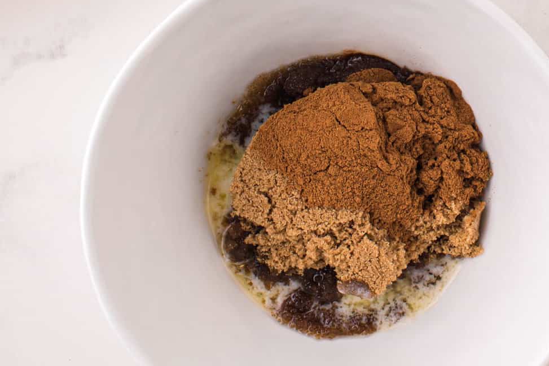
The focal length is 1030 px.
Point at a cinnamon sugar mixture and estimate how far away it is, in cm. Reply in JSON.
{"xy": [347, 192], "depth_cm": 33.6}
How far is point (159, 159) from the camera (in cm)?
35.1
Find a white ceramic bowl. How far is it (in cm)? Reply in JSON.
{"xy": [204, 294], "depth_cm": 36.0}
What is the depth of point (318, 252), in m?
0.348
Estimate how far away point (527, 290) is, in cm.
34.7
